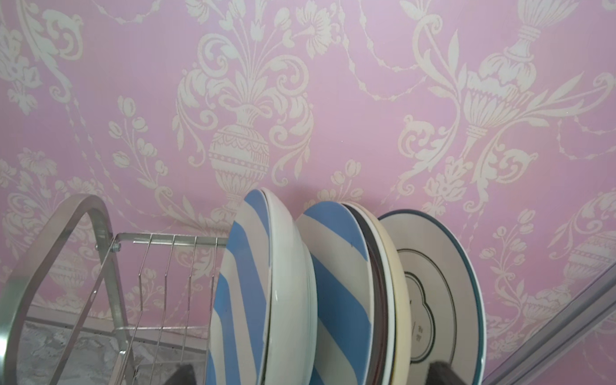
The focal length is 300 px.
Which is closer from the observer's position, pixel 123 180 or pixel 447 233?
pixel 447 233

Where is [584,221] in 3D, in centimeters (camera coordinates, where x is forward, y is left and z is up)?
(42.6, -39.8, -4.0)

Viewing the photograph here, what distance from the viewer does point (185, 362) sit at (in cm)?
54.8

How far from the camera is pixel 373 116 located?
1.215 feet

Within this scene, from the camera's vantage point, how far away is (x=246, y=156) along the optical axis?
0.406 m

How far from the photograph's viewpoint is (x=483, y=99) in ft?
1.160

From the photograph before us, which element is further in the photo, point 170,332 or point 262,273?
point 170,332

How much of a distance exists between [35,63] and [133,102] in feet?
0.369

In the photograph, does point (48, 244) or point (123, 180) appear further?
point (123, 180)

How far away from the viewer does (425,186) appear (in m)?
0.413

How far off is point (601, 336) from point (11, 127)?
92.9 cm

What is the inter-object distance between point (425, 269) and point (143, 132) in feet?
1.224

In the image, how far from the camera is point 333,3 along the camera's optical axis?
1.041 feet

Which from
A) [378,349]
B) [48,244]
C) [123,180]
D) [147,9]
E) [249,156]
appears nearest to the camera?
[378,349]

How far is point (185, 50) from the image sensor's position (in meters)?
0.347

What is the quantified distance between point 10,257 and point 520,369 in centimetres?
97.2

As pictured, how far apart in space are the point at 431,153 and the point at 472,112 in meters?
0.061

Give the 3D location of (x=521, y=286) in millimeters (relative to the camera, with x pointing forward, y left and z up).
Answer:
(496, -361, -149)

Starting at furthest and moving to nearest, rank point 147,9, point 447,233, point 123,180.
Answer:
1. point 123,180
2. point 147,9
3. point 447,233

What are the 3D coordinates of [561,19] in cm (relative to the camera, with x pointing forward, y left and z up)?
(31.1, -25.7, 16.3)

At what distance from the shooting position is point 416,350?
0.865 feet

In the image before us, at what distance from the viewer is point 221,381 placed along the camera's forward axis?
23.1 centimetres

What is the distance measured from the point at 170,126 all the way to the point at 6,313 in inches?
10.41
